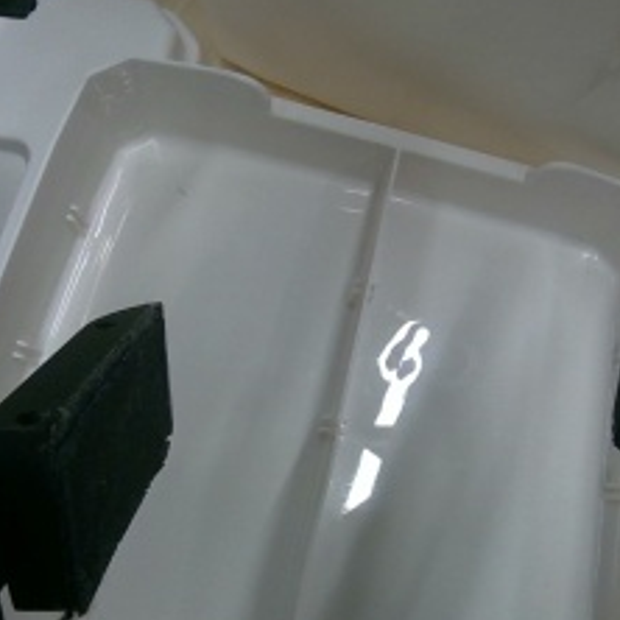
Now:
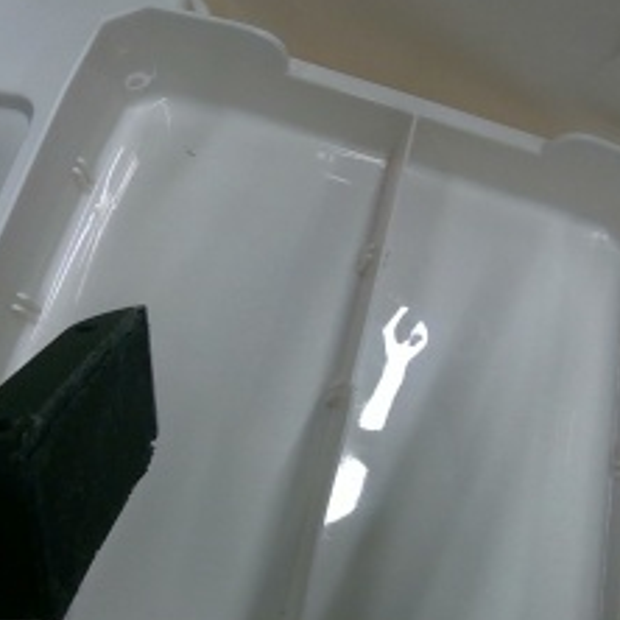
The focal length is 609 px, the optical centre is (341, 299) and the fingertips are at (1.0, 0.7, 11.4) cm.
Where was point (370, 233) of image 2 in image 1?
[357, 263]
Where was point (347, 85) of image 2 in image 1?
[330, 122]
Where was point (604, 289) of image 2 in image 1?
[594, 307]
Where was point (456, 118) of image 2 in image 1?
[439, 150]
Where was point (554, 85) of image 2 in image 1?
[534, 116]
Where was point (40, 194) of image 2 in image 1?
[35, 244]
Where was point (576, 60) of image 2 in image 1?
[554, 93]
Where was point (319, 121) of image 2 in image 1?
[306, 156]
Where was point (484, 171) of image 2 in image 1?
[470, 198]
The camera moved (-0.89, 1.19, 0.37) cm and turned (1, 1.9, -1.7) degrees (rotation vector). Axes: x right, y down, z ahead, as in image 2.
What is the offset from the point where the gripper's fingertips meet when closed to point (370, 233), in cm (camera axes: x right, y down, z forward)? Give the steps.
Match in image 1: (357, 263)
Lens distortion: small
Corrected for the turn = (357, 263) rotated by (-1, -1.9, 1.7) degrees = (338, 274)
Parallax in y = 274 - 233 = 41 px
Pixels from centre = 274 - 299 = -25 px
Depth = (focal length × move down - pixels from centre × move ahead) / parallax = (609 × 1.19 - (-25) × 0.37) / 41 = (724.71 - (-9.25)) / 41 = 733.96 / 41 = 17.9 cm
Right of the camera = (x - centre x) × depth / focal length = (370 - 341) × 17.9 / 609 = 0.9 cm
Down from the camera = (y - centre y) × depth / focal length = (233 - 299) × 17.9 / 609 = -1.9 cm
Offset = (right, down, depth) - fingertips = (0.9, -1.9, 17.9) - (1.0, 0.7, 11.4) = (-0.1, -2.6, 6.5) cm
Would closing now pinch that exact spot? no
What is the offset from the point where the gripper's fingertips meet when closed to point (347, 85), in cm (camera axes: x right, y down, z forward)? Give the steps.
Match in image 1: (330, 122)
Lens distortion: small
Corrected for the turn = (330, 122) rotated by (-1, -1.9, 1.7) degrees = (315, 133)
Parallax in y = 133 - 85 = 48 px
Pixels from centre = 133 - 299 = -166 px
Depth = (focal length × move down - pixels from centre × move ahead) / parallax = (609 × 1.19 - (-166) × 0.37) / 48 = (724.71 - (-61.42)) / 48 = 786.13 / 48 = 16.4 cm
Right of the camera = (x - centre x) × depth / focal length = (347 - 341) × 16.4 / 609 = 0.2 cm
Down from the camera = (y - centre y) × depth / focal length = (85 - 299) × 16.4 / 609 = -5.8 cm
Offset = (right, down, depth) - fingertips = (0.2, -5.8, 16.4) - (1.0, 0.7, 11.4) = (-0.8, -6.5, 5.0) cm
Would closing now pinch that exact spot? no
